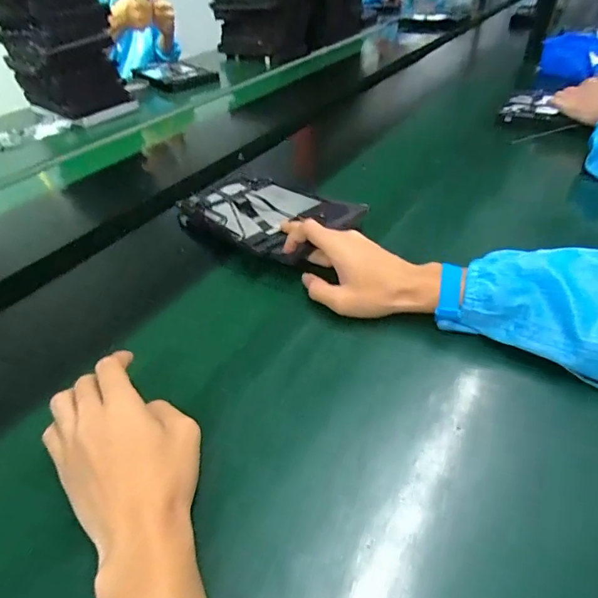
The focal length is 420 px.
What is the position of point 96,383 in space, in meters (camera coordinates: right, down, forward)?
(-0.154, 0.064, 0.319)

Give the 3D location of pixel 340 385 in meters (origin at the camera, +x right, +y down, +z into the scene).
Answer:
(0.040, 0.084, 0.403)

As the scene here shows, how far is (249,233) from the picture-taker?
0.548m

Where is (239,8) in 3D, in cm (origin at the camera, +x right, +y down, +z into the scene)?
(-18.2, -88.3, 127.2)

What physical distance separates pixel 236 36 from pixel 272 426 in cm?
141.0

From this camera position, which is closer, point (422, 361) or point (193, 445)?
point (193, 445)

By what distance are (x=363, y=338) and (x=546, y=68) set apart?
971mm

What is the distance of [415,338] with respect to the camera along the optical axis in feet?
1.406

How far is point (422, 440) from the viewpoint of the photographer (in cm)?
35.6

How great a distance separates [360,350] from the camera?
42.5cm

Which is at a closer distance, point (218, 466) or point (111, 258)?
point (218, 466)

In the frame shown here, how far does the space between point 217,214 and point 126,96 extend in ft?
2.128

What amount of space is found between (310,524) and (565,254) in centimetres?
33.7

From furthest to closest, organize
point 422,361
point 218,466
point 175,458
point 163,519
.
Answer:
1. point 422,361
2. point 218,466
3. point 175,458
4. point 163,519

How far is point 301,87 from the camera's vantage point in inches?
53.14

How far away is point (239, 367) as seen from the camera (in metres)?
0.444

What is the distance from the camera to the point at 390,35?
5.741 feet

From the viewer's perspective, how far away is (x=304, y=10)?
1398 mm

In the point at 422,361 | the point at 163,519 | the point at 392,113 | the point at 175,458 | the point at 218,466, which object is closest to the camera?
the point at 163,519

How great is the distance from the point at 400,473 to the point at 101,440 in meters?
0.226

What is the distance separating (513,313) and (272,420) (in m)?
0.247

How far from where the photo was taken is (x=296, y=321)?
464 millimetres

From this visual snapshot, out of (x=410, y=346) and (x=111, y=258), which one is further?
(x=111, y=258)
